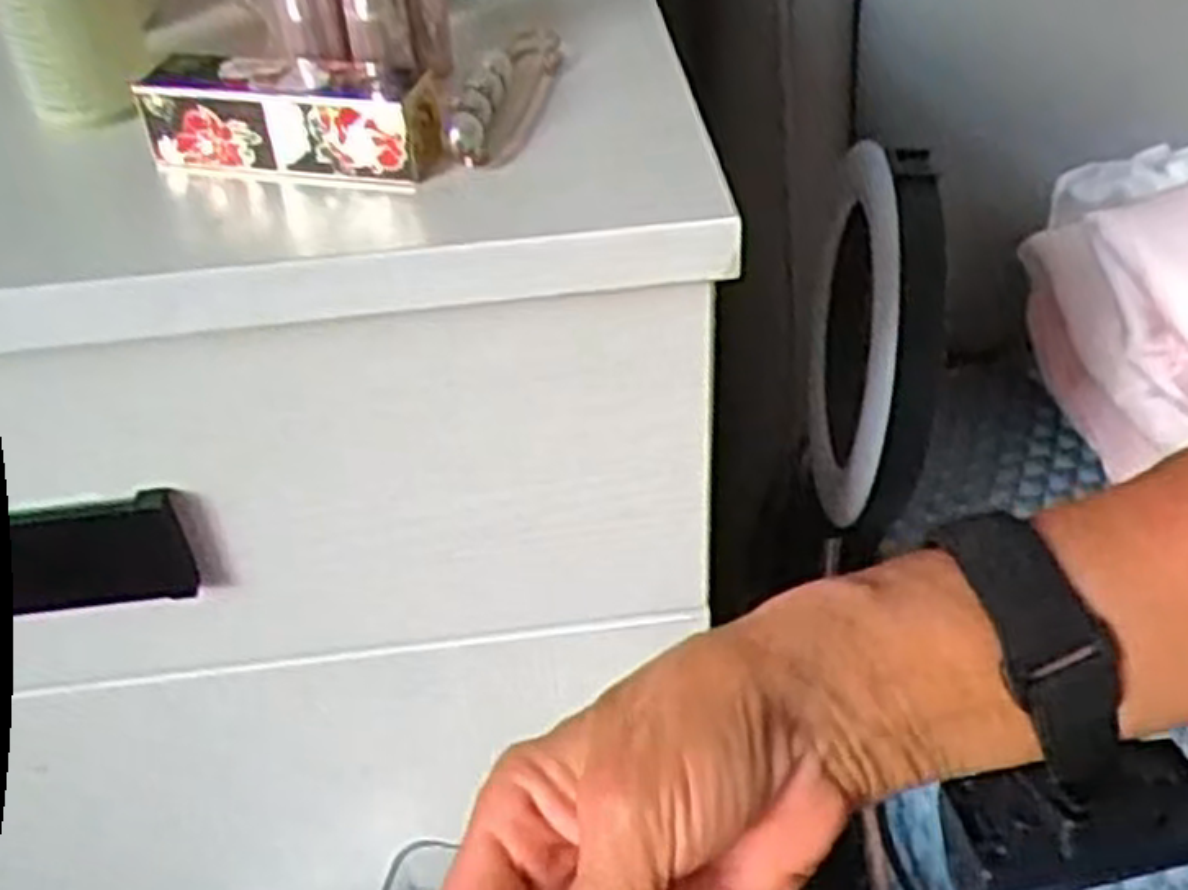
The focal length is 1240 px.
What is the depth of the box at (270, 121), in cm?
32.3
